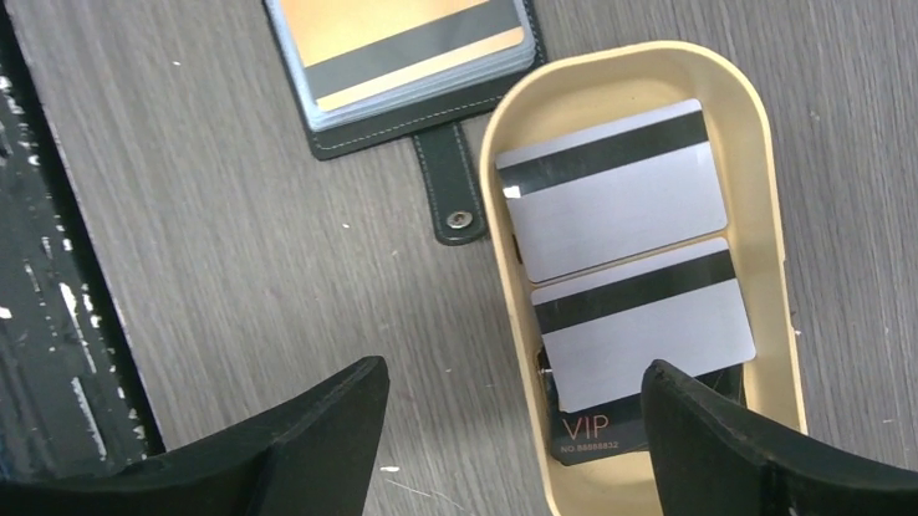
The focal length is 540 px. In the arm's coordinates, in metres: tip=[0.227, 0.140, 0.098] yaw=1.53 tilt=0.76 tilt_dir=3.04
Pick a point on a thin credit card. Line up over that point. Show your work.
Thin credit card: pixel (649, 310)
Where the gripper would land: (502, 324)
Offset right in the image: about 0.061 m
Offset up in the image: about 0.007 m
Image right, in the arm's axes = (cos(yaw), sin(yaw)) = (cos(1.53), sin(1.53)) = (0.041, 0.999)
Image up, in the arm's axes = (-sin(yaw), cos(yaw)) = (-0.999, 0.041)
Move = offset right * image right + offset up * image up = 0.061 * (0.041, 0.999) + 0.007 * (-0.999, 0.041) = (-0.004, 0.061) m
New position = tip + move = (0.227, 0.140) + (-0.004, 0.061) = (0.223, 0.201) m
Distance to move = sqrt((-0.004)^2 + 0.061^2) = 0.061 m
Lined up to begin with (within 0.02 m)? 0.061 >= 0.02, so no
